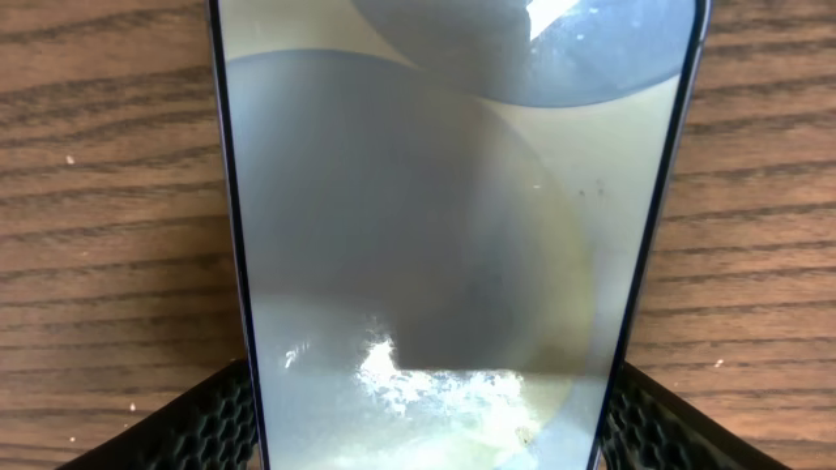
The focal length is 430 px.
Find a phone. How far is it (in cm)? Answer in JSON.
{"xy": [451, 129], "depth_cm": 6.7}
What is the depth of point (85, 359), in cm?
9.5
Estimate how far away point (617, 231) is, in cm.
7.3
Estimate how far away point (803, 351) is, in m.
0.093
